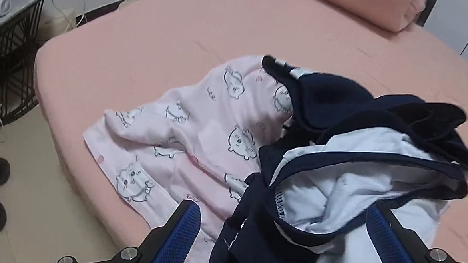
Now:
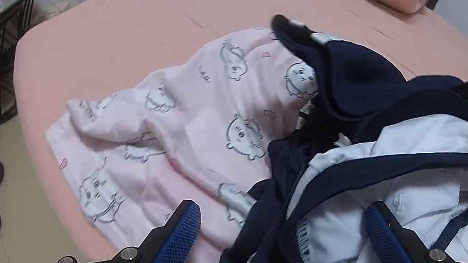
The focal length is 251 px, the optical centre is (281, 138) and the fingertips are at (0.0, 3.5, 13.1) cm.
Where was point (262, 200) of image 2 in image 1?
[252, 184]
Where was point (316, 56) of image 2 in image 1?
[293, 86]
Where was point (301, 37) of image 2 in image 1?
[283, 73]
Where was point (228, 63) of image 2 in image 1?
[229, 85]
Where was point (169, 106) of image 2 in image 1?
[184, 118]
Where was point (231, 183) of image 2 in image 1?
[232, 174]
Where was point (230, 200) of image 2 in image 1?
[232, 184]
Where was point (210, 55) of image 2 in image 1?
[216, 78]
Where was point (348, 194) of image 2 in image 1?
[305, 174]
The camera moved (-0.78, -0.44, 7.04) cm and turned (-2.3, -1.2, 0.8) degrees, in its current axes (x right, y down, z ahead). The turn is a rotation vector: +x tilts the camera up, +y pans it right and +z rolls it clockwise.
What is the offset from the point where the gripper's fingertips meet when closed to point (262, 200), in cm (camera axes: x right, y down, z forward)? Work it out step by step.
In image 1: (252, 184)
Lens distortion: small
With the camera's turn undone = (252, 184) rotated by (2.3, 1.2, -0.8) degrees = (258, 174)
Parallax in y = 174 − 200 = -26 px
Pixels from centre = 174 − 138 = 36 px
Depth = (focal length × move down − pixels from centre × move ahead) / parallax = (251 × (-0.44) − 36 × 7.04) / (-26) = (-110.44 − 253.44) / (-26) = -363.88 / (-26) = 14.0 cm
Right of the camera = (x − centre x) × depth / focal length = (262 − 281) × 14.0 / 251 = -1.1 cm
Down from the camera = (y − centre y) × depth / focal length = (200 − 138) × 14.0 / 251 = 3.5 cm
Offset = (right, down, depth) − fingertips = (-1.1, 3.5, 14.0) − (0.0, 3.5, 13.1) = (-1.1, 0.0, 0.9) cm
Between the fingers? maybe
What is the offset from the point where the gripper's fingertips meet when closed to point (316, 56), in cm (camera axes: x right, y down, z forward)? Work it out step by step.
In image 1: (293, 86)
Lens distortion: too large to triangulate
Depth ≈ 15.2 cm
Right of the camera ≈ 2.2 cm
Down from the camera ≈ -5.2 cm
Offset = (right, down, depth) − fingertips = (2.2, -5.2, 15.2) − (0.0, 3.5, 13.1) = (2.2, -8.7, 2.1) cm
Between the fingers? no
